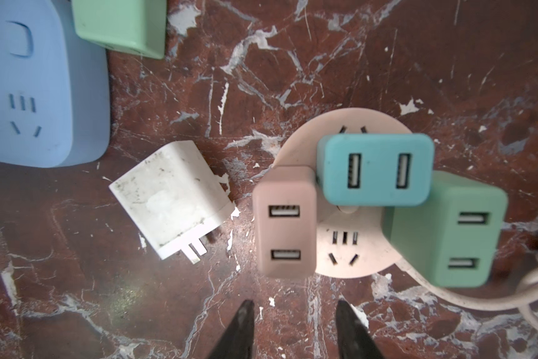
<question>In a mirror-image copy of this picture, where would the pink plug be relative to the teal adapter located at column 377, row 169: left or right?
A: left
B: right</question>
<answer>B</answer>
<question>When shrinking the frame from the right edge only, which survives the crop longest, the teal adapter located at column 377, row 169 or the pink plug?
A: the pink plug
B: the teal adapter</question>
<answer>A</answer>
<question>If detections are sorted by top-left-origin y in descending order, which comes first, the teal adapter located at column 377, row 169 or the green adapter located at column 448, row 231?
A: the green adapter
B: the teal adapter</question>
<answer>A</answer>
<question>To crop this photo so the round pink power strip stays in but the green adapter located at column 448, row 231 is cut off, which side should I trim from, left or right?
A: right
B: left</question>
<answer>A</answer>
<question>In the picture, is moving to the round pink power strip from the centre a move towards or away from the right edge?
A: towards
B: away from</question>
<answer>A</answer>
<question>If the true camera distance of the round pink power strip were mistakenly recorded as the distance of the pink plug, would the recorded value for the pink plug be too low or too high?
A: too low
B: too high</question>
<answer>B</answer>
